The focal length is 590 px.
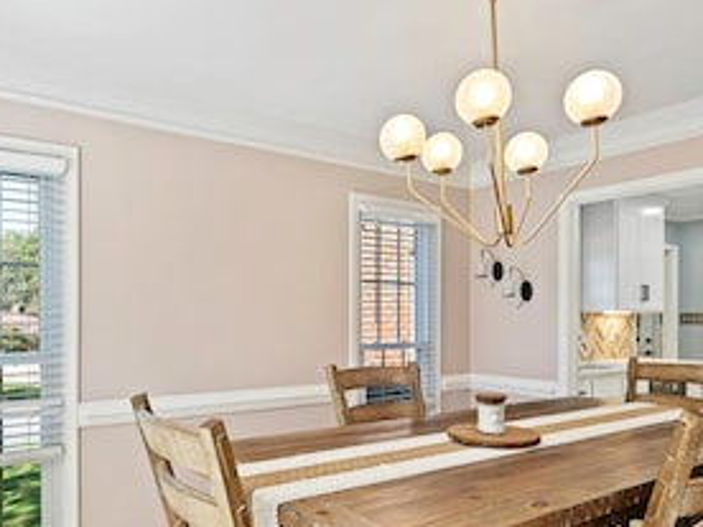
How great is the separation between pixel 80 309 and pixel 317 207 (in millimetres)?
1524

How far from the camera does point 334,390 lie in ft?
7.57

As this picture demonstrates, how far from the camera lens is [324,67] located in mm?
2720

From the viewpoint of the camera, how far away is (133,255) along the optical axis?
2.83m

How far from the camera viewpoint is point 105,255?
2.74m

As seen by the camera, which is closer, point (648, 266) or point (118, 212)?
point (118, 212)

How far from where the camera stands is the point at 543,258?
396 centimetres

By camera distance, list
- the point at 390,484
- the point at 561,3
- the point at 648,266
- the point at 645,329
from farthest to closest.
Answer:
the point at 645,329 → the point at 648,266 → the point at 561,3 → the point at 390,484

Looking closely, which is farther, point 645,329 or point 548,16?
point 645,329

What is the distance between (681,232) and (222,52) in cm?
558

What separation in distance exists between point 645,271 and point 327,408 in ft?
9.37

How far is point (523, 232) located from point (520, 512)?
3.25 metres

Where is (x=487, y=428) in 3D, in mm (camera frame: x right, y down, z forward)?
(422, 547, 1909)

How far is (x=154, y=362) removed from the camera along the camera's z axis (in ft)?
9.39

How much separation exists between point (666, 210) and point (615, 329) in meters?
1.29

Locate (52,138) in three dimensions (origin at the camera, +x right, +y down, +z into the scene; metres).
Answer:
(-1.39, -0.56, 2.64)

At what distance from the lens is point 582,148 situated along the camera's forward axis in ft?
12.4

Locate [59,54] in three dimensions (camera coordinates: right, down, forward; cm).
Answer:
(-126, -87, 249)

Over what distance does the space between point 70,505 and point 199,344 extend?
3.24 ft

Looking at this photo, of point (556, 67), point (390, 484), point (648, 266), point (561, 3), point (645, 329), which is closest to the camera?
point (390, 484)

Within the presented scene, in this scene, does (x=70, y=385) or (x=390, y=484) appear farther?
(x=70, y=385)

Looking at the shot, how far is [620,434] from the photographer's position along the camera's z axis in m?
2.00

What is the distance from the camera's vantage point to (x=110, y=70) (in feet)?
8.67
